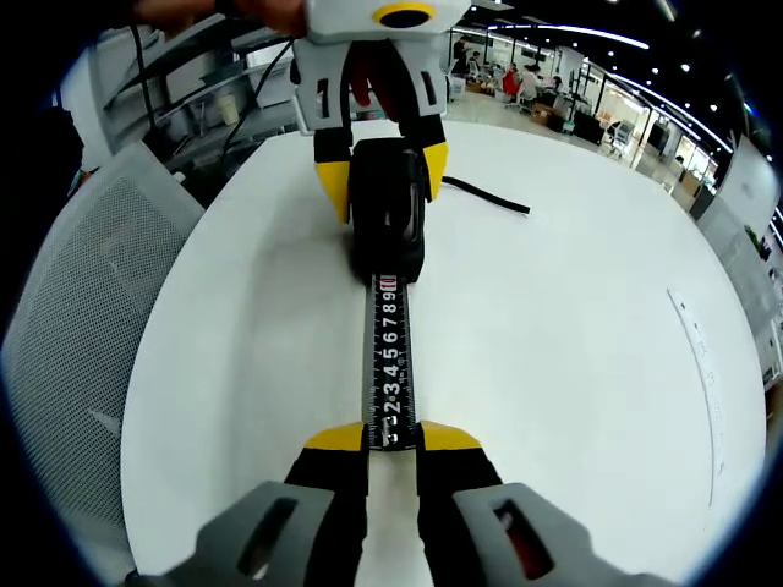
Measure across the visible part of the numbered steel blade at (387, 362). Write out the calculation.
Real size ≈ 2.4 cm
Edges: (364, 364), (410, 361)
Apparent size = sqrt((410 - 364)^2 + (364 - 361)^2) = 46 px
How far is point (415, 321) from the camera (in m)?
0.166
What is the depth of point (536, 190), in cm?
27.1
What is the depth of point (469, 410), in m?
0.133
